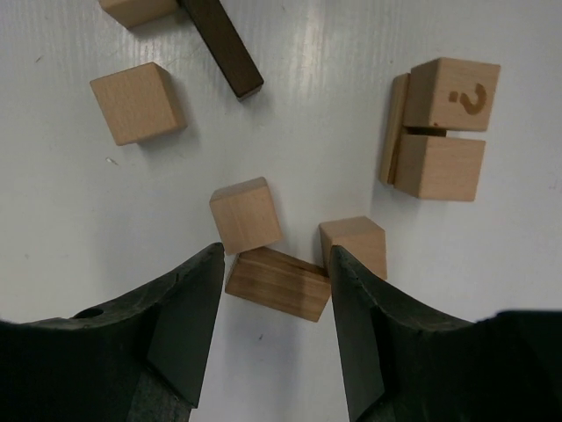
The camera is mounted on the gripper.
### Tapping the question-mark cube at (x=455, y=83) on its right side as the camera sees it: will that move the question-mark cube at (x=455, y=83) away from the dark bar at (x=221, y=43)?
no

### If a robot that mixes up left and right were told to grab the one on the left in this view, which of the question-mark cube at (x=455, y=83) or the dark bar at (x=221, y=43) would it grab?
the question-mark cube

